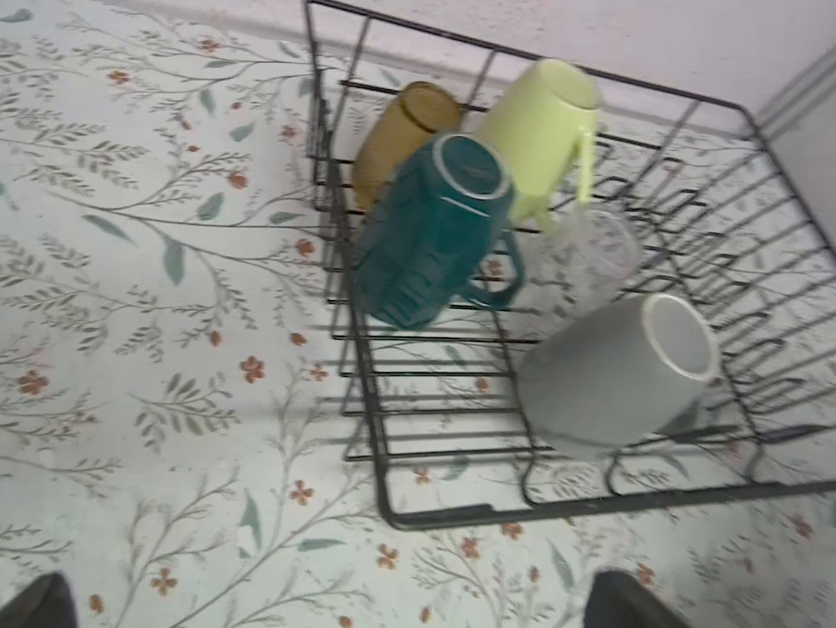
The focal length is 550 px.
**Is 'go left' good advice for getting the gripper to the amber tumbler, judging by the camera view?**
no

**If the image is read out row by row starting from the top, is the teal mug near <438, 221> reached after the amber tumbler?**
yes

